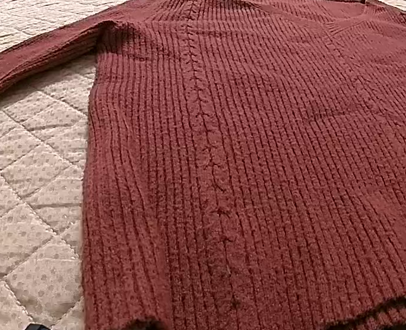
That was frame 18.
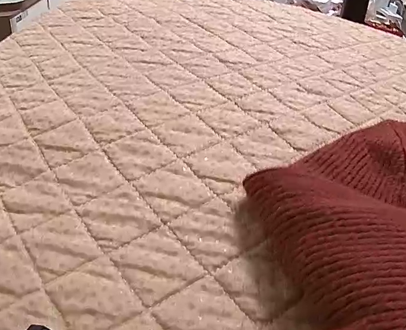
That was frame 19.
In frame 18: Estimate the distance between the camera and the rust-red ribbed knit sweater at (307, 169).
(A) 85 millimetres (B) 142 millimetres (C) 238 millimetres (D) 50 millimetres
B
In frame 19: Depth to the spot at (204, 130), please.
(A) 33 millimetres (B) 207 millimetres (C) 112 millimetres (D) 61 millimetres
B
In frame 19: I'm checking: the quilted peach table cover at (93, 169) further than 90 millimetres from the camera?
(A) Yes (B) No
A
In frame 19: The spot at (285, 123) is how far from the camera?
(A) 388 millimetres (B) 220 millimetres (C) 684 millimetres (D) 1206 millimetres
B
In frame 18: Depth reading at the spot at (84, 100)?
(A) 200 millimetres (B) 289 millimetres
A
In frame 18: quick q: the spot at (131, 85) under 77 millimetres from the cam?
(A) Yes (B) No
B
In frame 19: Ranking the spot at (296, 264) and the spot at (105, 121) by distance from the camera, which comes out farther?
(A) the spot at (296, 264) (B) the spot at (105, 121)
B
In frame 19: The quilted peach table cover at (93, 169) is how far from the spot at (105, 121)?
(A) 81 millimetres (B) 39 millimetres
B
